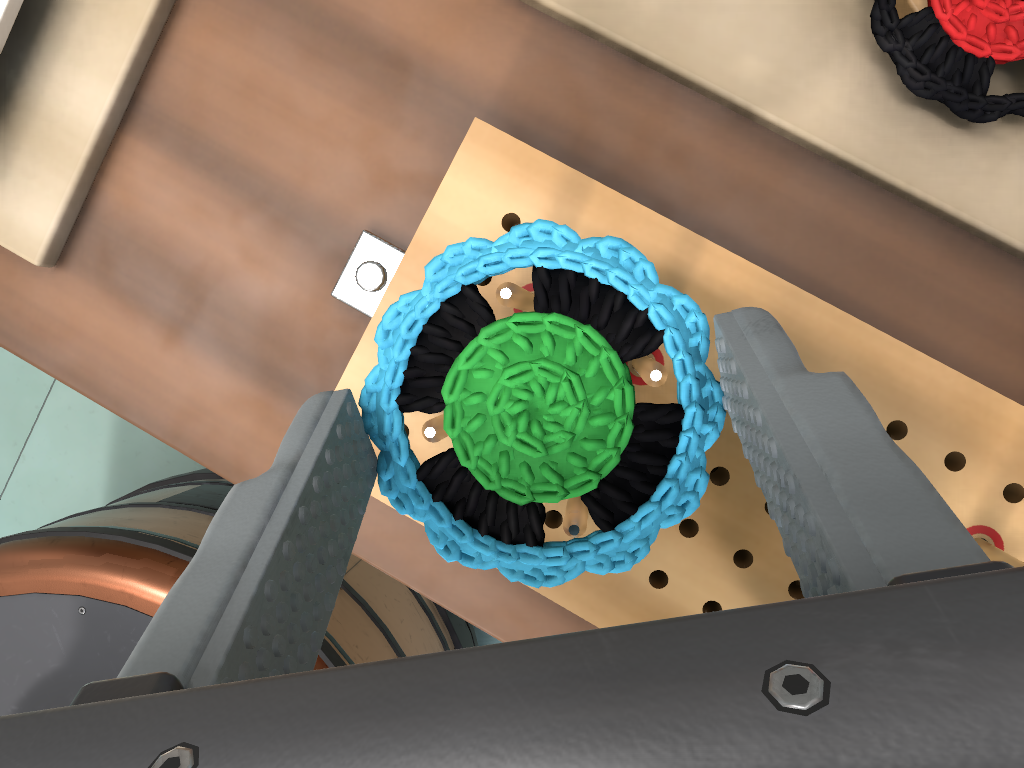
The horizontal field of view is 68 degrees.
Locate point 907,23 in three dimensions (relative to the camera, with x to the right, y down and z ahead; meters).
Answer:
(0.102, -0.093, 0.195)

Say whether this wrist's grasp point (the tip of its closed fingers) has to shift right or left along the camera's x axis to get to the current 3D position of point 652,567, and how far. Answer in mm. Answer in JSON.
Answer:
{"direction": "right", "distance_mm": 35}

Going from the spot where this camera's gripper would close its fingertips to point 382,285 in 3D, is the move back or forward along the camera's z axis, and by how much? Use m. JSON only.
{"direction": "forward", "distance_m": 0.085}

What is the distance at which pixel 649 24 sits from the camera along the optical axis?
220mm

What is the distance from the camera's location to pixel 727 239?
0.23m

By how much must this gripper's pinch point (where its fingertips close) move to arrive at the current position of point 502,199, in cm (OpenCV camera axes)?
(-0.8, -5.4, 6.0)

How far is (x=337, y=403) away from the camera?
147 millimetres

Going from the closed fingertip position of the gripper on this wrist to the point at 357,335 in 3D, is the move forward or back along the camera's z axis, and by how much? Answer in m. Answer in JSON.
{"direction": "forward", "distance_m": 0.093}

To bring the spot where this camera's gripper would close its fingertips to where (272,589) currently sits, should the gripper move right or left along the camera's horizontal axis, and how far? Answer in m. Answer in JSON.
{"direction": "left", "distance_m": 0.038}

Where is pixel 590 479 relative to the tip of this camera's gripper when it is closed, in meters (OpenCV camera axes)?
(0.011, 0.017, -0.002)

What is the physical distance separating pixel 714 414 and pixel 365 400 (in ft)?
0.23

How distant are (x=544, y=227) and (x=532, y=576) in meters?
0.07

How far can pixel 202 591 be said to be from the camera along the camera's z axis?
103mm

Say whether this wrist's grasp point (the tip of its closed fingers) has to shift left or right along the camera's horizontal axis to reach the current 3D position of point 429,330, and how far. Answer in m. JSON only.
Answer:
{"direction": "left", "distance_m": 0.021}

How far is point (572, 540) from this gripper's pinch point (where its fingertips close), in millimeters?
31

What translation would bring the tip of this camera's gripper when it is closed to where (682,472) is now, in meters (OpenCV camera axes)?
(0.028, 0.015, -0.005)

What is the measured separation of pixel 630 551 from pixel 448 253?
7.0cm

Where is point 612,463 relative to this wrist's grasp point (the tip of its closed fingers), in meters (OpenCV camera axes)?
(0.015, 0.014, -0.003)

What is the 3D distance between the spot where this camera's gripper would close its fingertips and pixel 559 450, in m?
0.01

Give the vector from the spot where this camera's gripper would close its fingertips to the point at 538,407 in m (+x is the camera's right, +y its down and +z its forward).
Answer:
(0.000, 0.003, -0.001)
